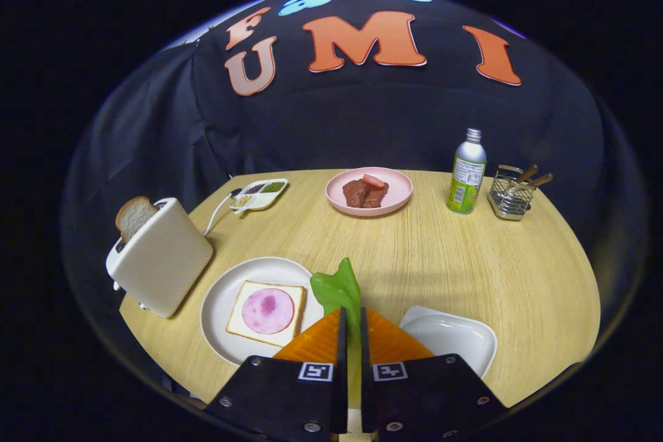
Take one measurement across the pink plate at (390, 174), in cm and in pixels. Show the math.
Actual size ≈ 20.1 cm
Edges: (325, 191), (411, 191)
Size in pixels = 411 - 325 = 86 px
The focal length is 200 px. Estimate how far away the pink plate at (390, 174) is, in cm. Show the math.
Distance = focal length · actual size / size in pixels = 200 · 20.1 / 86 = 46.7 cm
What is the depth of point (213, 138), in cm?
74.6
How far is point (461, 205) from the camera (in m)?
0.354
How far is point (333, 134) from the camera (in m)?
0.626
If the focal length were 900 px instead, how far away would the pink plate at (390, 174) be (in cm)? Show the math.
Distance = focal length · actual size / size in pixels = 900 · 20.1 / 86 = 210.3 cm
